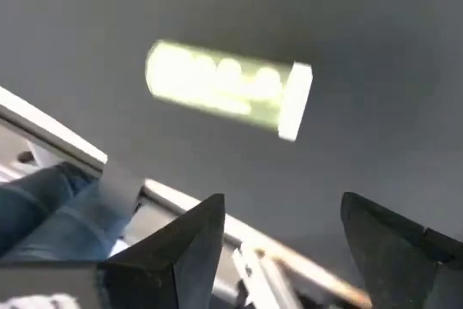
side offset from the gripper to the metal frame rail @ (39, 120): left 0.140 m
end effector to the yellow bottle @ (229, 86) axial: 0.022 m
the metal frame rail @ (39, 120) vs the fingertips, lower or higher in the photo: higher
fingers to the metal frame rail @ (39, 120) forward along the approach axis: 0.065 m
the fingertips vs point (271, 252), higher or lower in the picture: higher
